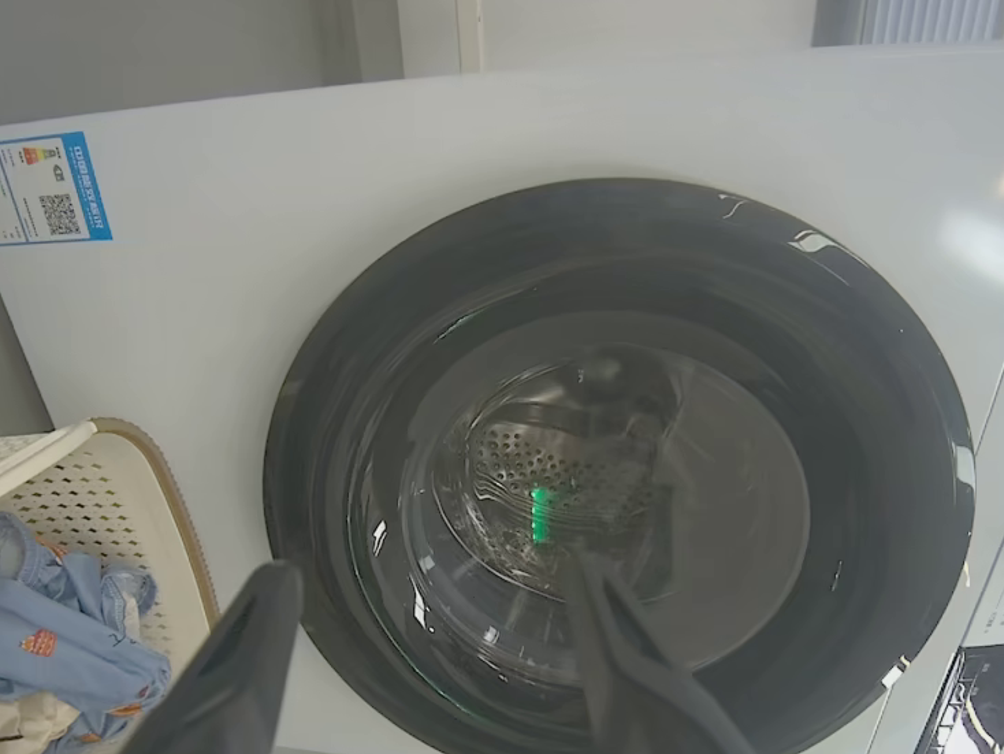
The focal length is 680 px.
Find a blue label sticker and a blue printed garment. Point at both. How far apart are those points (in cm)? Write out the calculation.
Blue label sticker: pixel (29, 174), depth ≈ 43.6 cm
Blue printed garment: pixel (29, 612), depth ≈ 43.5 cm
Gap in the image plane ≈ 28.6 cm
Depth gap = 43.6 - 43.5 = 0.1 cm
Total distance = sqrt(gap in the image plane^2 + depth gap^2) = sqrt(28.6^2 + 0.1^2) = 28.6 cm
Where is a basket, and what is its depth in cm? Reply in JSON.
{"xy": [77, 479], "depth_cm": 50.7}
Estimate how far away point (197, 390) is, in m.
0.49
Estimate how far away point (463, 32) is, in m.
0.98
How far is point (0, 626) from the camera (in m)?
0.42
